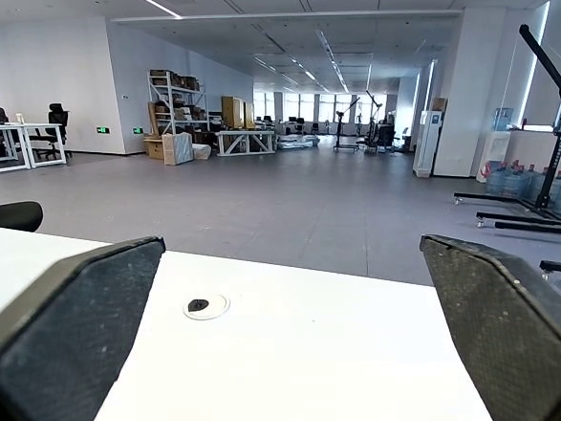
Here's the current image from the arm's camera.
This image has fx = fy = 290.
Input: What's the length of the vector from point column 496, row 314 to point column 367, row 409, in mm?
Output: About 245 mm apart.
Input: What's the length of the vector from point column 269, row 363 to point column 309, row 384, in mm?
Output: About 47 mm apart.
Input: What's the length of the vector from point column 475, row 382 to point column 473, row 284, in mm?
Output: About 24 mm apart.
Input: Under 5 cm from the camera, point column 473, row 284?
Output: no
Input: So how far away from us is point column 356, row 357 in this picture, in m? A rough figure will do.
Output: Roughly 0.31 m.
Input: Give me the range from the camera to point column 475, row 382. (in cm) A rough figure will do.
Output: 7 cm from the camera.
